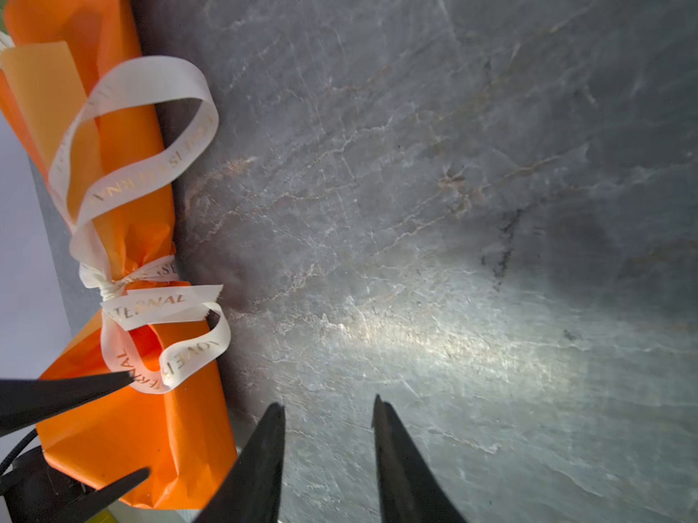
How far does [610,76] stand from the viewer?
105mm

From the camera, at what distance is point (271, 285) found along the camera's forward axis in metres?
0.217

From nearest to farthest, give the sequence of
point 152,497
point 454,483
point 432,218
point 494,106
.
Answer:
point 494,106, point 432,218, point 454,483, point 152,497

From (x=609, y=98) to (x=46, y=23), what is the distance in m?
0.345

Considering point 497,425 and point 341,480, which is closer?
point 497,425

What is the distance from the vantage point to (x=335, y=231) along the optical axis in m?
0.176

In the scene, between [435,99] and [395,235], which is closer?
[435,99]

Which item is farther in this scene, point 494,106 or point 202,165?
point 202,165

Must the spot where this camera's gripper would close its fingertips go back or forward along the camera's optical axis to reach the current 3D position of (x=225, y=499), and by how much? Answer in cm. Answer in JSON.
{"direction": "back", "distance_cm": 3.7}

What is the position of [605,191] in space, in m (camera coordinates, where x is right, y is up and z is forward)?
(0.093, 0.024, 0.113)

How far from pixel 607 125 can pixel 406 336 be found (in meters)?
0.118

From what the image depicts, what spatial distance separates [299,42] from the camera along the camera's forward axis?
0.531 feet

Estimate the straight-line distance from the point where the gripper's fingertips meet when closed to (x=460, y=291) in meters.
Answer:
0.087

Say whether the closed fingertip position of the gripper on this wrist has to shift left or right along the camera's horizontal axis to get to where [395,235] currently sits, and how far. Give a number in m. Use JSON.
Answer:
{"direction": "right", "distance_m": 0.032}

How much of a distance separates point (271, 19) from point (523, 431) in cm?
24.7

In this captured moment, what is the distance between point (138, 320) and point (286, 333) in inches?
4.36

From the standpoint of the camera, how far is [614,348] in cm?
12.2

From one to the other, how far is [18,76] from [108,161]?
0.261 ft

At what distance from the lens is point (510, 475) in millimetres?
154

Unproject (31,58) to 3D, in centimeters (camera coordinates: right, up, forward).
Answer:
(-23.0, 13.8, 19.2)

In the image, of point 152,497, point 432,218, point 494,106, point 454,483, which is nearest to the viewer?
point 494,106

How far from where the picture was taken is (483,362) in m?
0.149

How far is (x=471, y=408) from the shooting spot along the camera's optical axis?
15.7 cm

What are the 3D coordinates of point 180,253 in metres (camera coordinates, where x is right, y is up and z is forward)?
(-0.164, 0.008, 0.274)

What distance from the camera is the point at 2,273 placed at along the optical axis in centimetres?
49.7

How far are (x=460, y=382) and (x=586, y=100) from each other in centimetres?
12.5

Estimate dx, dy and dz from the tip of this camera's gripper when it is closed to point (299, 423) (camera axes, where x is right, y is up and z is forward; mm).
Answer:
(-32, -72, 137)
